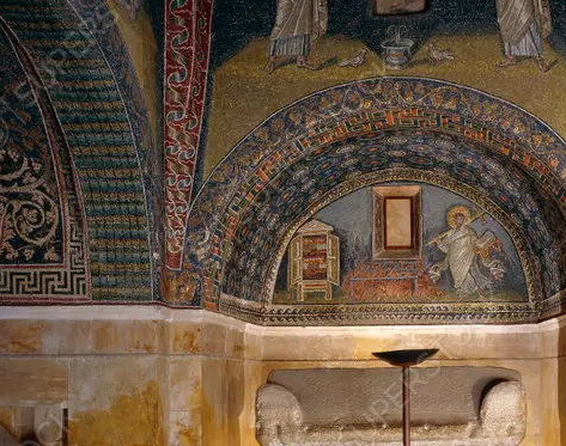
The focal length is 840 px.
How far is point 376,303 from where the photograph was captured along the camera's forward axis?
8715 mm

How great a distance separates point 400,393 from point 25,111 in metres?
3.65

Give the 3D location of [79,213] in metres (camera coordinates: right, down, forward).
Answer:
(-1.48, -0.06, 6.53)

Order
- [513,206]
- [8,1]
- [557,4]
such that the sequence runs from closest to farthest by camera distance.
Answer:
[8,1] → [557,4] → [513,206]

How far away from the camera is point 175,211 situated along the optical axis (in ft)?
22.2

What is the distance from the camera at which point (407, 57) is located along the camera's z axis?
6587 millimetres

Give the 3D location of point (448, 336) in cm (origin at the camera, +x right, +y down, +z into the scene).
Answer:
(173, 119, 866)

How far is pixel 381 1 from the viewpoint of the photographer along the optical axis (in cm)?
665

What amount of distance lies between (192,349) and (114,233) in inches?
43.6

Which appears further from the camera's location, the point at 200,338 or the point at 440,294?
the point at 440,294

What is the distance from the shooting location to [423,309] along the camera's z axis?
8.65 meters

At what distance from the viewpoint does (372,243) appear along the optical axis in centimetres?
874

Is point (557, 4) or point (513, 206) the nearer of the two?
point (557, 4)

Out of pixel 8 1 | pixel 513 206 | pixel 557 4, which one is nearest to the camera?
pixel 8 1

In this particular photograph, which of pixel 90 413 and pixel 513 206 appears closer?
pixel 90 413

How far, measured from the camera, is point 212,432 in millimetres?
7113

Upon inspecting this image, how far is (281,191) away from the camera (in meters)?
7.82

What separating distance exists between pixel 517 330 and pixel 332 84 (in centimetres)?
359

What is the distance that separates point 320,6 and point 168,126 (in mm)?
1507

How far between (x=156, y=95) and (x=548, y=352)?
4667 mm

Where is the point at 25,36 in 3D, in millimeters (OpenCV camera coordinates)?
(-1584, -1160, 5621)

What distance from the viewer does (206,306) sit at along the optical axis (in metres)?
7.05

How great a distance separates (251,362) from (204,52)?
3391mm
